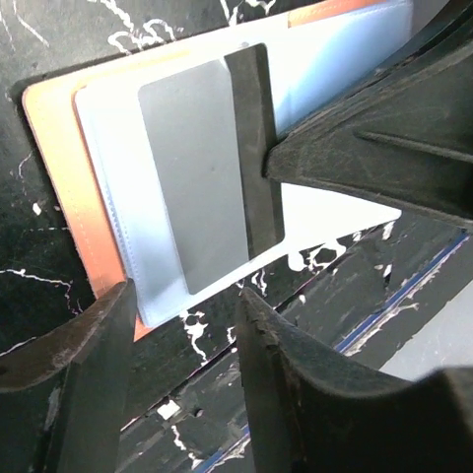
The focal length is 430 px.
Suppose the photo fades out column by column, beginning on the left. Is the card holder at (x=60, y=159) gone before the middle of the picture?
yes

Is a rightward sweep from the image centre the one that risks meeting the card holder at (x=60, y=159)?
no

